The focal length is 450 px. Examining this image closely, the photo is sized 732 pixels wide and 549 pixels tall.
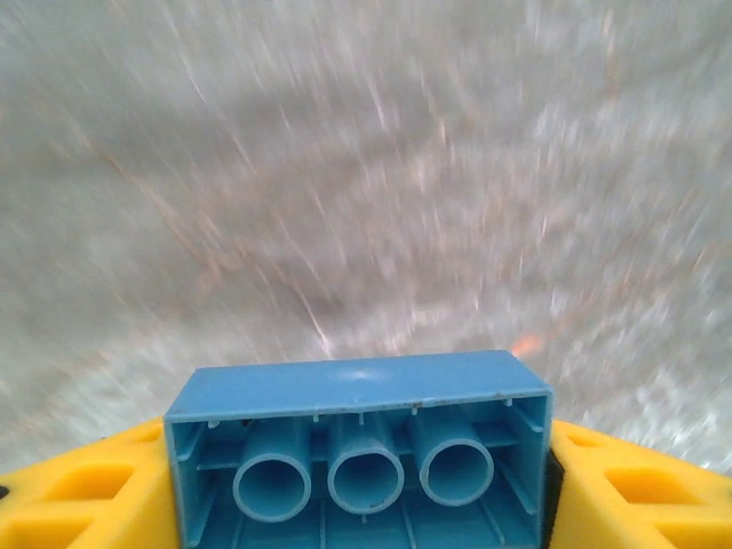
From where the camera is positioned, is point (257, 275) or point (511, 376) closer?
point (511, 376)

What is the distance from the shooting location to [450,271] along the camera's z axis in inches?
7.28

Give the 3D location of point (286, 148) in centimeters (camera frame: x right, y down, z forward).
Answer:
(-2.9, -5.0, 17.7)

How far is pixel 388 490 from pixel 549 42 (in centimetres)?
19.5

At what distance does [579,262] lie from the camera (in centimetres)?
19.2

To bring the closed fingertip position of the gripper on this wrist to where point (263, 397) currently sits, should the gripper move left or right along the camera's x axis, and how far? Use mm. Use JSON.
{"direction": "left", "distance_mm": 17}

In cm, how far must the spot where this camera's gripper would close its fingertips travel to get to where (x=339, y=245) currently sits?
9.8

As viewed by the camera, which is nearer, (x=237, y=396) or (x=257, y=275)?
(x=237, y=396)

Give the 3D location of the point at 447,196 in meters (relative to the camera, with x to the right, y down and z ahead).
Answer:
(0.036, -0.033, 0.185)

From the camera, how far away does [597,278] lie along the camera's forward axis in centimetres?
19.3

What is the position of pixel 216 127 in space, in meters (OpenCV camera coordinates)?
(-0.056, -0.058, 0.174)

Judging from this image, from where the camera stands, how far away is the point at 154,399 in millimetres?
170

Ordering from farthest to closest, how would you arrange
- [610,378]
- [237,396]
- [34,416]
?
[610,378], [34,416], [237,396]

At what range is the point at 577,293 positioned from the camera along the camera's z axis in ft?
0.629

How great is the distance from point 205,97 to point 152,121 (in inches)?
0.87

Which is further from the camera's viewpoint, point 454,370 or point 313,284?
point 313,284

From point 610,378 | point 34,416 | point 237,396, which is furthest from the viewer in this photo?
point 610,378

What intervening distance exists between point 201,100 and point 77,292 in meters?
0.087

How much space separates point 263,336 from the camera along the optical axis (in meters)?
0.176

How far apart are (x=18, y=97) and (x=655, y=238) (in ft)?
0.865

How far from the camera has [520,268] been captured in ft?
0.620

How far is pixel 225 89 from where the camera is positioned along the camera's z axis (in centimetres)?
17.5

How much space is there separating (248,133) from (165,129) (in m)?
0.032

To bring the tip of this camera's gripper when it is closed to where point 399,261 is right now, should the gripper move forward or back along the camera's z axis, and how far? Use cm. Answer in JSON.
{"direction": "forward", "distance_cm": 8.9}

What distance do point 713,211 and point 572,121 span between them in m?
0.077

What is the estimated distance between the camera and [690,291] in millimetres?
198

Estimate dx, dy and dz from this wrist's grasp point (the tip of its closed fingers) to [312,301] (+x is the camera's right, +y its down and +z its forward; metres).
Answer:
(-0.020, -0.025, 0.085)
